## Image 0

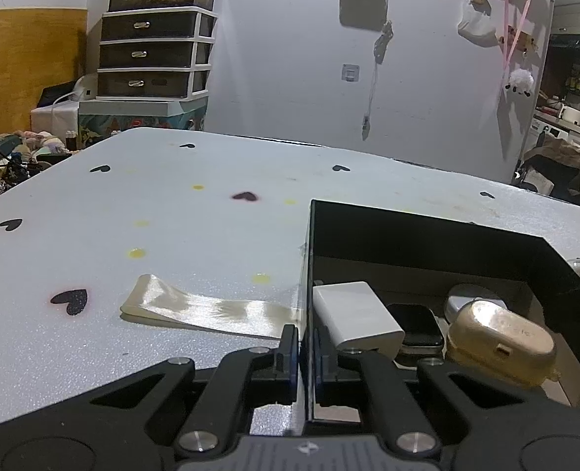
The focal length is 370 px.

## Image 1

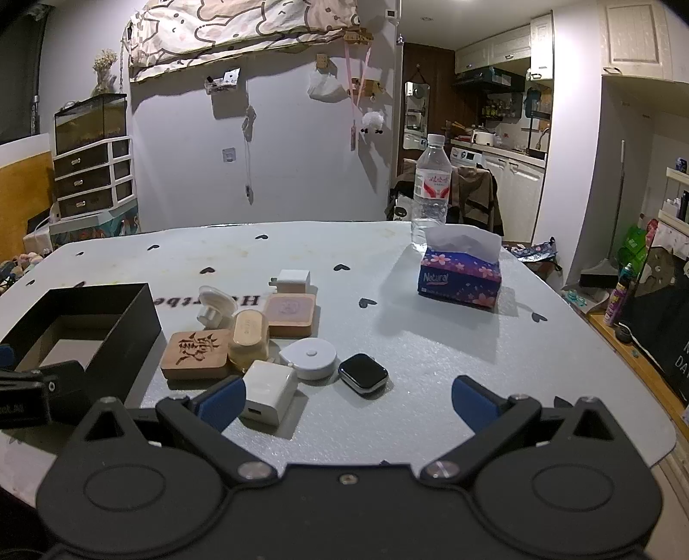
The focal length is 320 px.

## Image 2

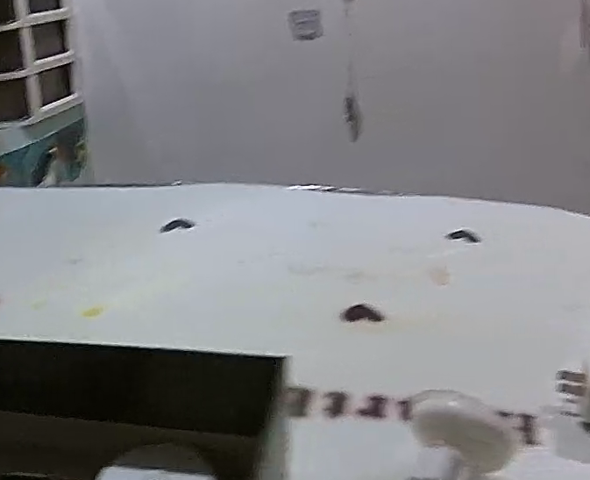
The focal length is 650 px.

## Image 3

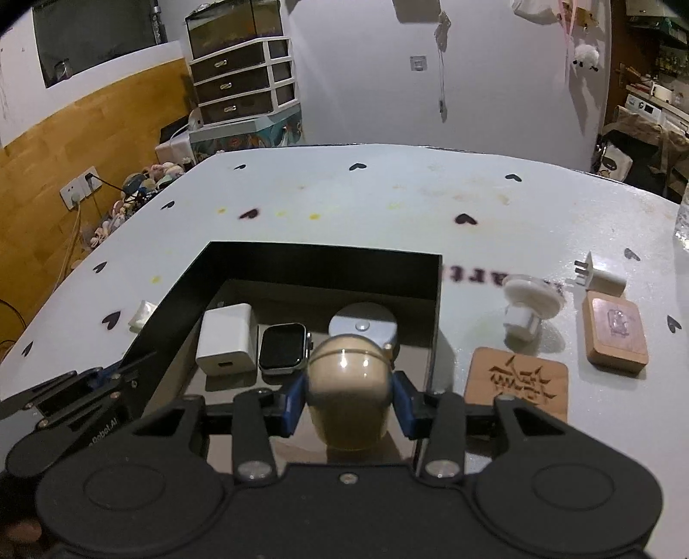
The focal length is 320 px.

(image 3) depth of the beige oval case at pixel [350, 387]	4.7 in
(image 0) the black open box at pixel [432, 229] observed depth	9.9 in
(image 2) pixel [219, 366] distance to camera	10.4 in
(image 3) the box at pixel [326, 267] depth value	9.6 in
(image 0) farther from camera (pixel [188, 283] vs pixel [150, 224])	Pixel [150, 224]
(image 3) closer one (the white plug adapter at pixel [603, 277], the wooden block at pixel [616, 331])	The wooden block
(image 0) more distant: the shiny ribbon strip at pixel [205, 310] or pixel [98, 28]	Pixel [98, 28]
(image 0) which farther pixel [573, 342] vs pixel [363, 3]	Pixel [363, 3]
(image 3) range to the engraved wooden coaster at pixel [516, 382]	7.3 in
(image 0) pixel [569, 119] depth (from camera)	81.4 in
